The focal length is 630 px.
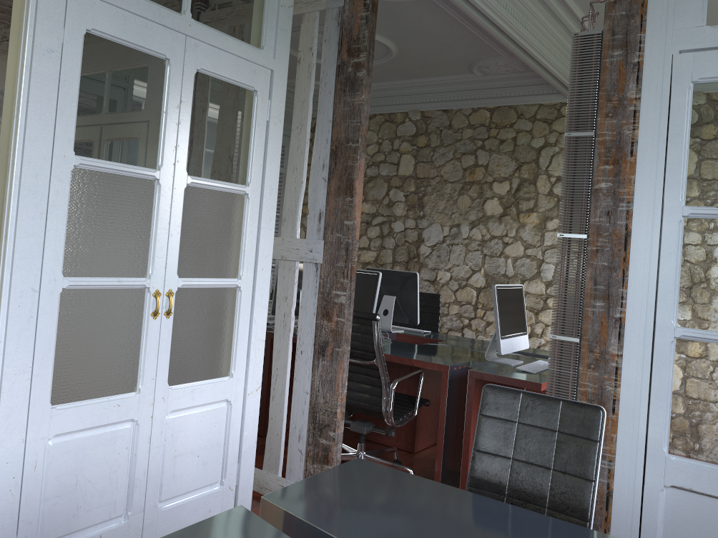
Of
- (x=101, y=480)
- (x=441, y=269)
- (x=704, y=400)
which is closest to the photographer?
(x=704, y=400)

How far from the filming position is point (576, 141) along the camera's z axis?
2457 millimetres

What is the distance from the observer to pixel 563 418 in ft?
7.07

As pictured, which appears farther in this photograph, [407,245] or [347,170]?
[407,245]

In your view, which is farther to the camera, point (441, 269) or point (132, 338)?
point (441, 269)

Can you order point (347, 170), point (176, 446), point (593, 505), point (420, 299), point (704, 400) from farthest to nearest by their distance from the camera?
point (420, 299) → point (347, 170) → point (176, 446) → point (704, 400) → point (593, 505)

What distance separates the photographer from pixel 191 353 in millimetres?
2745

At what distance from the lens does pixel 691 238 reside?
2238 mm

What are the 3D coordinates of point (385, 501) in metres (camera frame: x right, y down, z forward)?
(0.07, 0.66, 1.84)

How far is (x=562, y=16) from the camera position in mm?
4016

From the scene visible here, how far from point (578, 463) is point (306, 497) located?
0.90 m

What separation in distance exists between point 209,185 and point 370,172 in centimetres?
396

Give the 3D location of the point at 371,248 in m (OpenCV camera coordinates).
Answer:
(0.13, -0.22, 6.52)

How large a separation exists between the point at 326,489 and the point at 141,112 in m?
1.55

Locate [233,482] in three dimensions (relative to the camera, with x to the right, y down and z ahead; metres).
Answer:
(-0.58, 0.99, 3.01)

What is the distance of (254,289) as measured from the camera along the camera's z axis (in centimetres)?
300

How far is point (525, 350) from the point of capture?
458cm

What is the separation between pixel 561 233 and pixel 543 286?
10.4 feet

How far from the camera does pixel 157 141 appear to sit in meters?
2.50

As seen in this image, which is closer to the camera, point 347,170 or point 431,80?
point 347,170

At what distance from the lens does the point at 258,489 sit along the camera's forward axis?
3.46m

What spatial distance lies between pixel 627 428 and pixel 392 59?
152 inches

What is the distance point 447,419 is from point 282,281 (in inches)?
49.8
